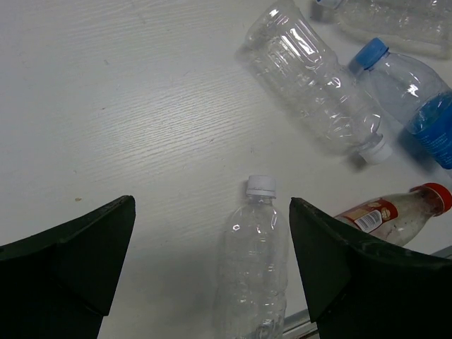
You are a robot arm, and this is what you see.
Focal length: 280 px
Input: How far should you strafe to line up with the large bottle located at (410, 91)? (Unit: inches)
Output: Right: 9.0 in
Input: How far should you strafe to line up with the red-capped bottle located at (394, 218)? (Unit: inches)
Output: Right: 7.8 in
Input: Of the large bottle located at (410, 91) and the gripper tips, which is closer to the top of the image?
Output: The large bottle located at (410, 91)
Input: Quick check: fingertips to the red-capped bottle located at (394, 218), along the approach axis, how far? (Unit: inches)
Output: Roughly 2.9 in
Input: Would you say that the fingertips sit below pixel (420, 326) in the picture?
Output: No
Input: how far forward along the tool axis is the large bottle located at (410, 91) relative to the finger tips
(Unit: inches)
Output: Roughly 7.9 in
